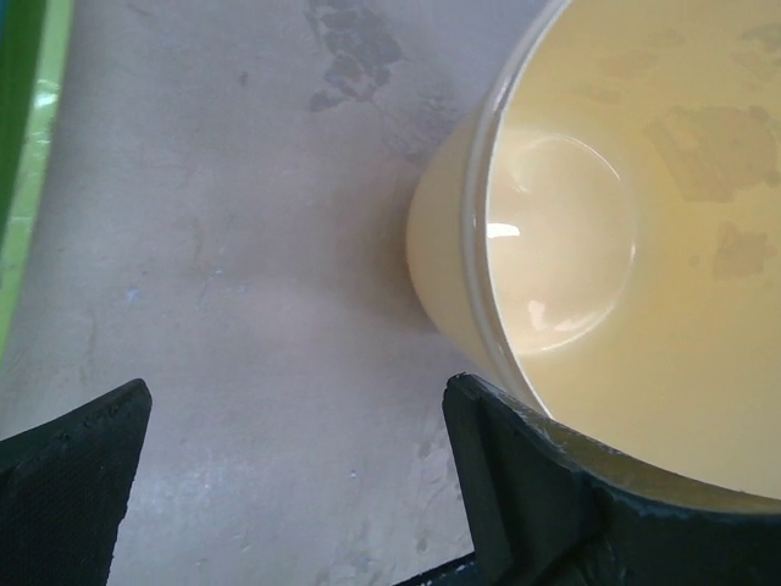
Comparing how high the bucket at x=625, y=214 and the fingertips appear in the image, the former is higher.
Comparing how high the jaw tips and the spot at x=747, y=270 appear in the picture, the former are lower.
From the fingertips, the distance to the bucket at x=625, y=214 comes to 28 cm.
